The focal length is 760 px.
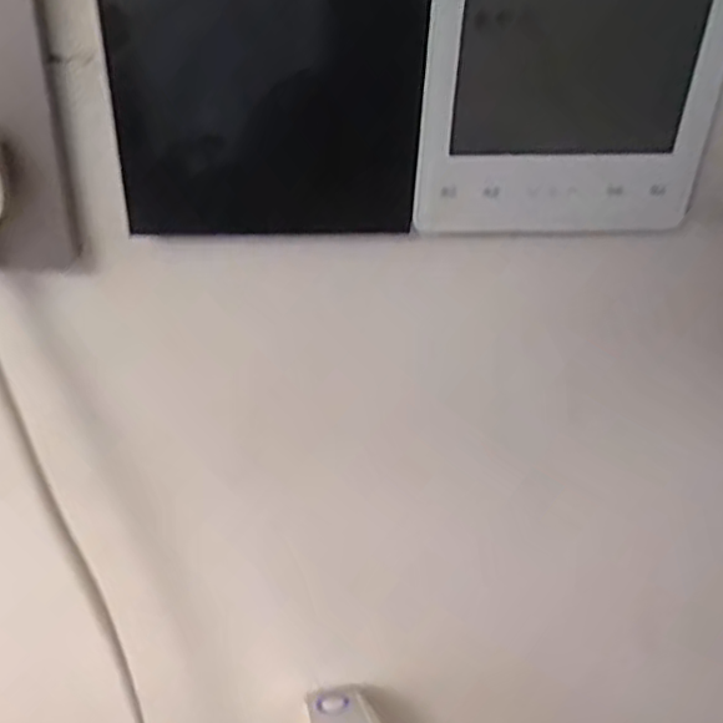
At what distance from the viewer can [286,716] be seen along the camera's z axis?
38.2cm

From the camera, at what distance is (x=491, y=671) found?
391 millimetres

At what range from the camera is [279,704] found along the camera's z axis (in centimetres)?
37.9

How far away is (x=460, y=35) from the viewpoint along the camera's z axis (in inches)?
8.46

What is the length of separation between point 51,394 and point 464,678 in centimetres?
25.8

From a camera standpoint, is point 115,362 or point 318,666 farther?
point 318,666

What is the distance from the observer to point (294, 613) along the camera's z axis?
360mm

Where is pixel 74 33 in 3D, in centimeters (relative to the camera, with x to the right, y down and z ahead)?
(-8.0, -8.9, 21.9)

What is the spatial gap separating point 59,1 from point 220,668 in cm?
29.3

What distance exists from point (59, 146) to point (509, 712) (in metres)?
0.361

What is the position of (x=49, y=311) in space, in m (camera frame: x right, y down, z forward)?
(-0.109, -0.017, 0.262)

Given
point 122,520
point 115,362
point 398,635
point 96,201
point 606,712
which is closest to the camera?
point 96,201

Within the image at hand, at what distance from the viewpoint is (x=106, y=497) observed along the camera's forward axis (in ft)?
1.009

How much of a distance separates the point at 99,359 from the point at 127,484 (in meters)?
0.060

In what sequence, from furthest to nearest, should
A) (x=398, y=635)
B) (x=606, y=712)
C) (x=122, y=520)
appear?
1. (x=606, y=712)
2. (x=398, y=635)
3. (x=122, y=520)

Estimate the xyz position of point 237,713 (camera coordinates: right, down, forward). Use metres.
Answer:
(-0.066, 0.187, 0.378)

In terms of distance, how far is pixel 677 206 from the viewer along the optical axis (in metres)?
0.249

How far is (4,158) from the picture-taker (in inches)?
8.85

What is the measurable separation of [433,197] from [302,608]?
0.215m

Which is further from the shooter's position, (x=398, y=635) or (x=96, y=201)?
(x=398, y=635)

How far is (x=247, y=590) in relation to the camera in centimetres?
34.9

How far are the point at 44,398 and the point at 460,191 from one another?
16.8cm

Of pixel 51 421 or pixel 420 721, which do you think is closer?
pixel 51 421
